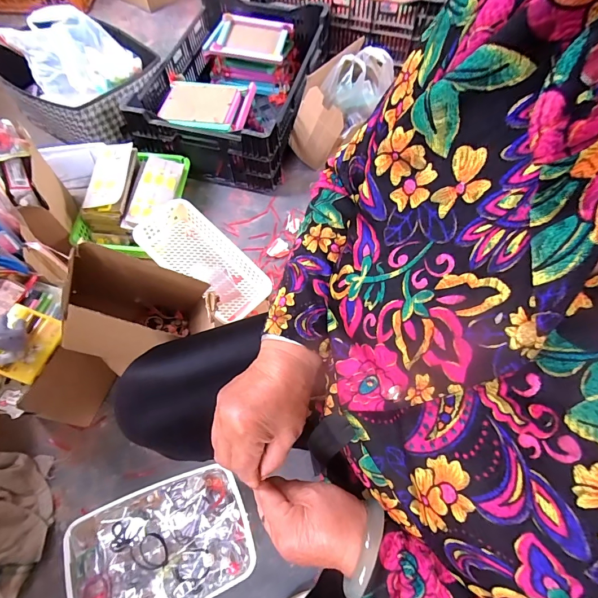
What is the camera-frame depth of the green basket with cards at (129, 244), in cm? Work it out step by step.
Opposite edges: (72, 243), (189, 160)
Real size parallel to the image plane ≈ 36.7 cm
Size in the image = √((189 - 72)² + (243 - 160)²) = 143 px
Focal length ≈ 360 px
Depth = focal length · real size / size in the image = 360 · 36.7 / 143 = 92.4 cm
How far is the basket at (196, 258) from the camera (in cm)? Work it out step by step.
Opposite edges: (151, 212), (255, 309)
Real size parallel to the image plane ≈ 28.6 cm
Size in the image = √((255 - 151)² + (309 - 212)²) = 142 px
Depth = focal length · real size / size in the image = 360 · 28.6 / 142 = 72.5 cm
